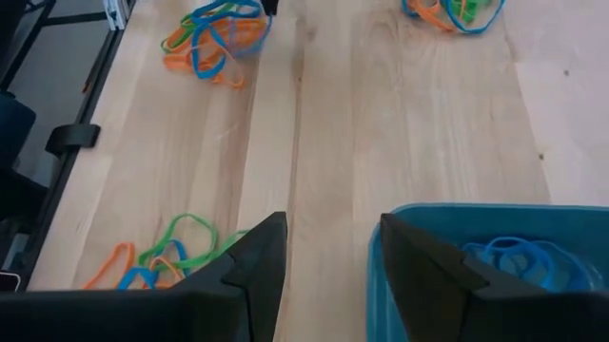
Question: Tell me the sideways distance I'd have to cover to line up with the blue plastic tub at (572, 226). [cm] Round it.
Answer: 14 centimeters right.

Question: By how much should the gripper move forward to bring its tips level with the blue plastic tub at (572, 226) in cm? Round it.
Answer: The blue plastic tub at (572, 226) is 5 centimeters ahead.

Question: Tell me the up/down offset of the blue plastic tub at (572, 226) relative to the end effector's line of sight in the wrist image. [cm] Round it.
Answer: That's 3 centimeters down, gripper frame.

